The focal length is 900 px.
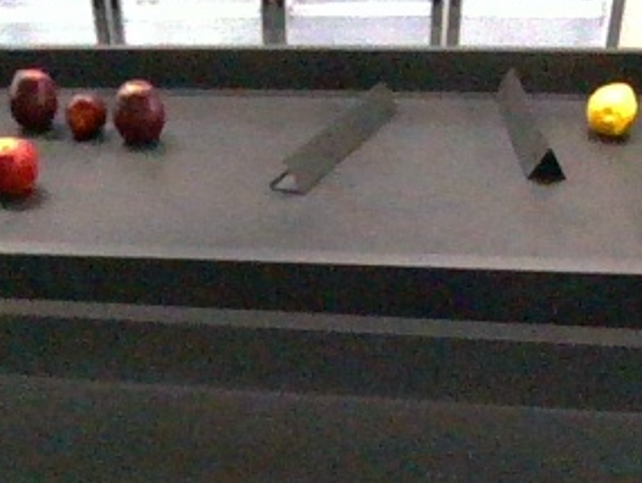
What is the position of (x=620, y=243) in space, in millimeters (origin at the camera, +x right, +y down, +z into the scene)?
(343, 5, 1044)

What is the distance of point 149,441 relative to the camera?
2.402 feet

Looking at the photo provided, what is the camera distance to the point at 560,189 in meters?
1.19

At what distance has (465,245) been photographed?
104.5 cm

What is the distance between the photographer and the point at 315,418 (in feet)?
2.50

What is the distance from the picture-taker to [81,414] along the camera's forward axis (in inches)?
30.12

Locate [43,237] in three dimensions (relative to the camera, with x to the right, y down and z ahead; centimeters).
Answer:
(-33.4, -0.5, 107.6)

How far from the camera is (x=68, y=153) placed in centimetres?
132.8

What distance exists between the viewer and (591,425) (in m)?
0.75

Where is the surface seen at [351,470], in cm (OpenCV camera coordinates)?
(2.4, 18.3, 70.0)

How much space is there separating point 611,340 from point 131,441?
412mm

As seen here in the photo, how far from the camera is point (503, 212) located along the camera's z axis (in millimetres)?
1127

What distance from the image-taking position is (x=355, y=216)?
111.8cm
